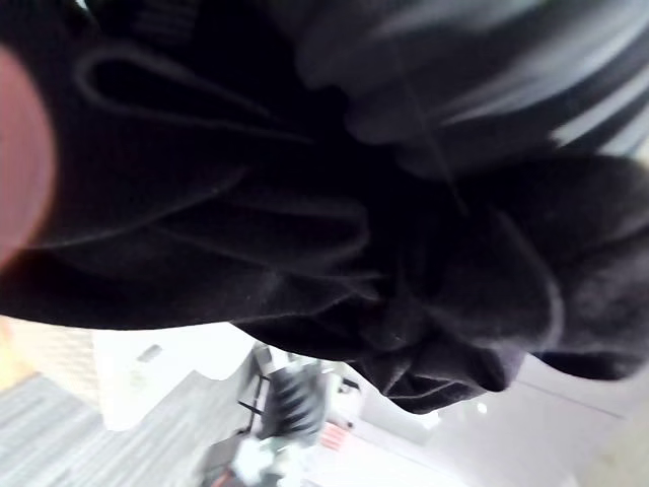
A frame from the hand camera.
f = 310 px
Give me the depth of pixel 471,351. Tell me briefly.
From where the picture was taken, pixel 471,351 is about 8.1 centimetres away.

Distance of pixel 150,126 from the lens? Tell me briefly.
The distance between the lens and pixel 150,126 is 6.7 centimetres.

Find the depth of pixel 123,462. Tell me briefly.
Pixel 123,462 is at a depth of 103.1 centimetres.

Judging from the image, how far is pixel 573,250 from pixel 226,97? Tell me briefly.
A straight line from pixel 573,250 to pixel 226,97 would be 7.8 centimetres long.

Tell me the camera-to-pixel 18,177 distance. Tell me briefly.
The z-distance from the camera to pixel 18,177 is 7.0 centimetres.

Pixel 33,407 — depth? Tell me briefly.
Pixel 33,407 appears at a camera distance of 70.2 centimetres.

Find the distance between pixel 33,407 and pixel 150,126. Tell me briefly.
A string stretched from pixel 33,407 to pixel 150,126 would measure 98.9 centimetres.

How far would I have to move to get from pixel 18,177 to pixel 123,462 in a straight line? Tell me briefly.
Pixel 123,462 lies at a distance from pixel 18,177 of about 136.1 centimetres.

